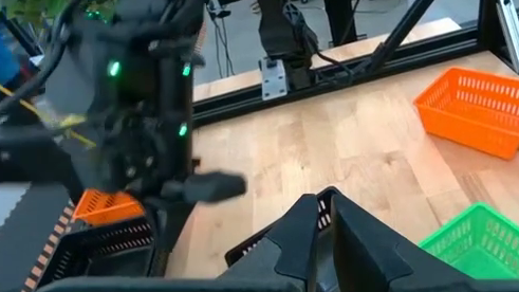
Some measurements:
In this camera frame, the fingers aim at the green basket at (482, 244) once they move down.
Measured sideways from the fingers, the position of the green basket at (482, 244) is 194 millimeters to the right.
Looking down the gripper's axis, the fingertips are behind the green basket at (482, 244) by 218 millimeters.
